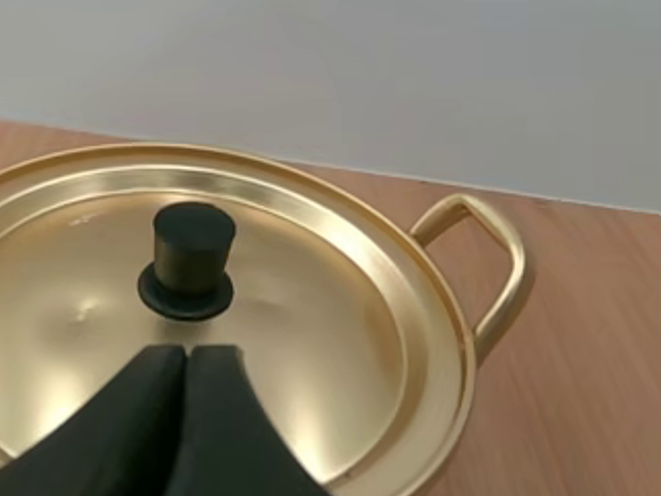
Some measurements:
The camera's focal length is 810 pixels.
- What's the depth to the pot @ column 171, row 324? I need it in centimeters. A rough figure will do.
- About 22 centimeters
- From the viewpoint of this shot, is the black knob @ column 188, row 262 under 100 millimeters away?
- No
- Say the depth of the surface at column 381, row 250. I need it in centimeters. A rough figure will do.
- About 28 centimeters
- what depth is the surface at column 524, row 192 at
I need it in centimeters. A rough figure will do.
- About 47 centimeters
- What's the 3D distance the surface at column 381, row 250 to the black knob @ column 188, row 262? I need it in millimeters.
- About 82 millimeters
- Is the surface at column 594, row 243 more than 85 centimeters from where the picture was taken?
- No
